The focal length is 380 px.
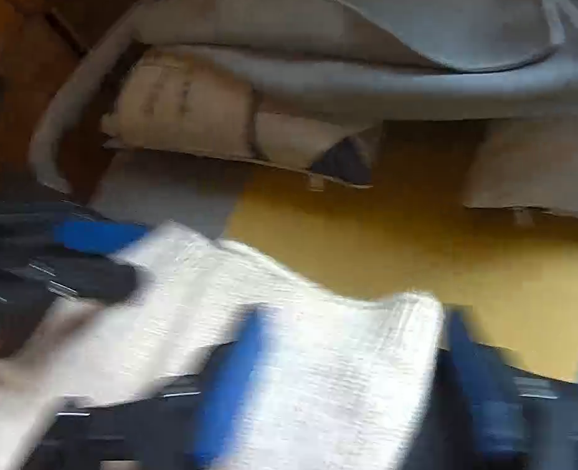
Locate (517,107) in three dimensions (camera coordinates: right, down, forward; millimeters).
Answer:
(134, -75, 189)

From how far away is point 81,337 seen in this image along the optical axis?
0.567ft

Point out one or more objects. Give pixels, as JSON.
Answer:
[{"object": "sweater", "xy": [329, 397]}]

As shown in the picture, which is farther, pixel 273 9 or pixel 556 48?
pixel 273 9

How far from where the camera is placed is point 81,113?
594mm

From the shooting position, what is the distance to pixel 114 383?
6.09 inches

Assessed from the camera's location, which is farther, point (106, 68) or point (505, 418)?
point (106, 68)

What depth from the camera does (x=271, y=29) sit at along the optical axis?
32.2 cm

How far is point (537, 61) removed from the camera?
182mm

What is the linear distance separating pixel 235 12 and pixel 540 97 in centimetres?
32.0

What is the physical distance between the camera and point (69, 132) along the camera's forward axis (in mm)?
587

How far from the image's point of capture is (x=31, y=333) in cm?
17.3

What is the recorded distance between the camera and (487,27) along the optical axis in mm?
210

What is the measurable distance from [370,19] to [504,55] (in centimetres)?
11.6

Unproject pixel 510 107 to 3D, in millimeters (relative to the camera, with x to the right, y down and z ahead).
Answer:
(130, -76, 192)

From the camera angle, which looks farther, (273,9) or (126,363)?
(273,9)

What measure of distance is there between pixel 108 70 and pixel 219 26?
0.360m

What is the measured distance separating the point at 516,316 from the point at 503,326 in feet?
0.036
